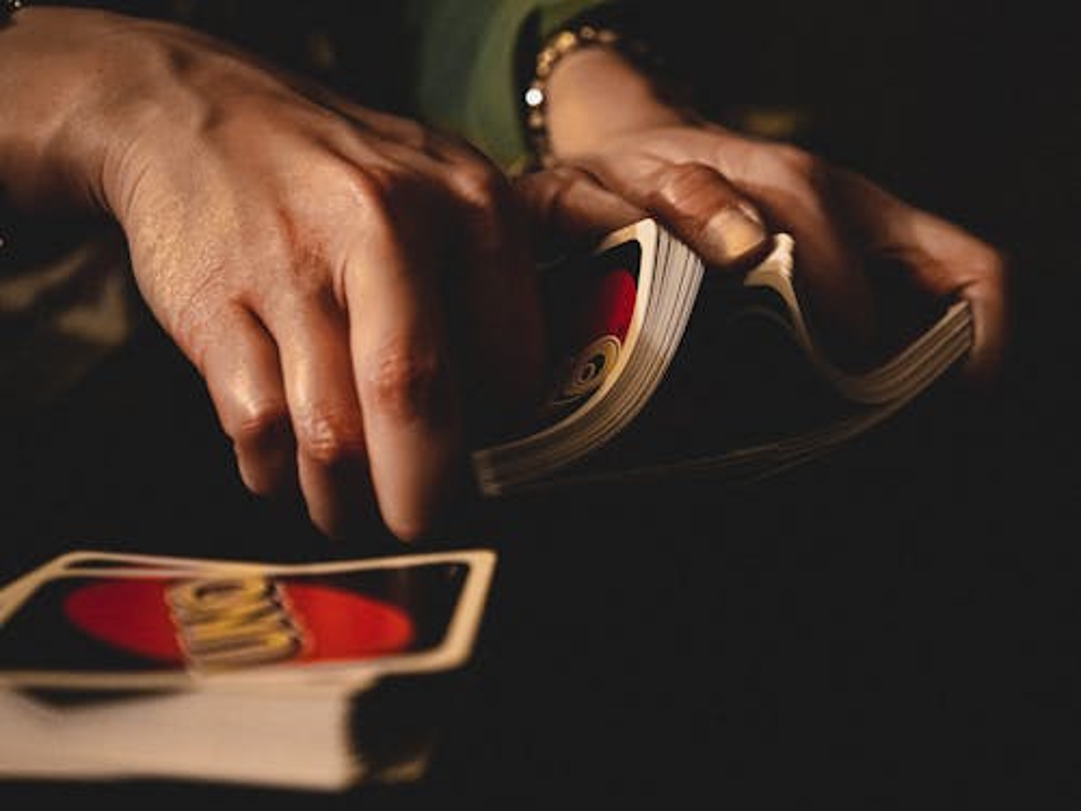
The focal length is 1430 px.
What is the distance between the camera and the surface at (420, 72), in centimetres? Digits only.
51

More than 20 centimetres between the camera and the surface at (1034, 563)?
Yes

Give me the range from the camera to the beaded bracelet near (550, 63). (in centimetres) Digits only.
44

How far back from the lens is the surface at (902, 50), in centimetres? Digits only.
55

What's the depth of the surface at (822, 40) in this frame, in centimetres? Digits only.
55

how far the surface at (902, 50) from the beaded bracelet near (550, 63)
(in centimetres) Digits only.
18

